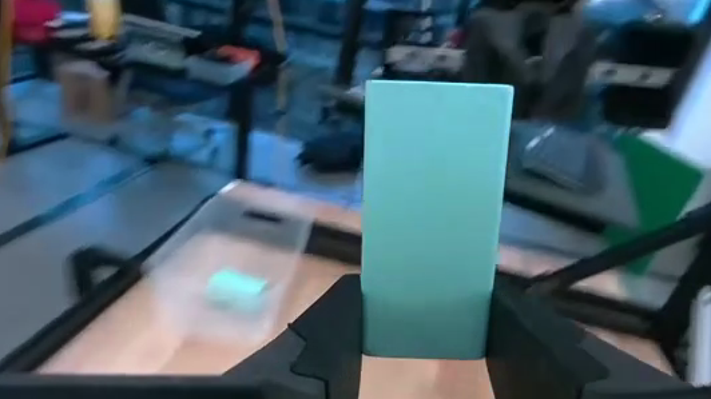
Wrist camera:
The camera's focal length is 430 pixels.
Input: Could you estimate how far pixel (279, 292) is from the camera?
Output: I'd say 55.8 centimeters.
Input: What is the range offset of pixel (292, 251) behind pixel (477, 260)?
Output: 56.2 centimeters.
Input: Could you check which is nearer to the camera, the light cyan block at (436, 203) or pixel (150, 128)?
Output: Pretty sure it's the light cyan block at (436, 203).
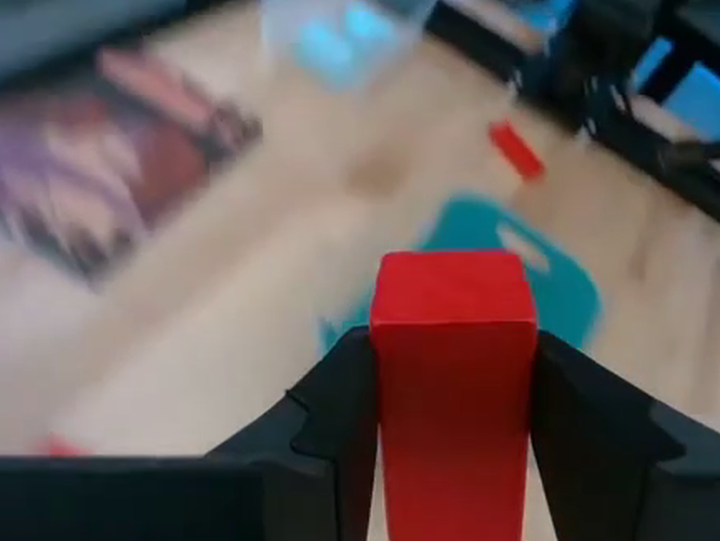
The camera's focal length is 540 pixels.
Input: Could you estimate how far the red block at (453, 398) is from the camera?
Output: I'd say 9.6 centimeters.
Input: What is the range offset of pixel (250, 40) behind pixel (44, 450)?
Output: 30.6 centimeters.
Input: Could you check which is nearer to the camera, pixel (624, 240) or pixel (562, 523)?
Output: Pretty sure it's pixel (562, 523).
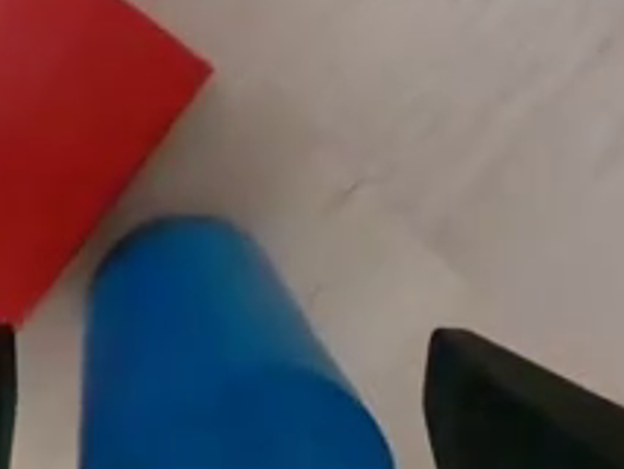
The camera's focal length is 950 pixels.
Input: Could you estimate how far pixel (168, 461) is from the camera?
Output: I'd say 9.2 centimeters.
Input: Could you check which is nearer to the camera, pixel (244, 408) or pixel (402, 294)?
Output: Pretty sure it's pixel (244, 408).
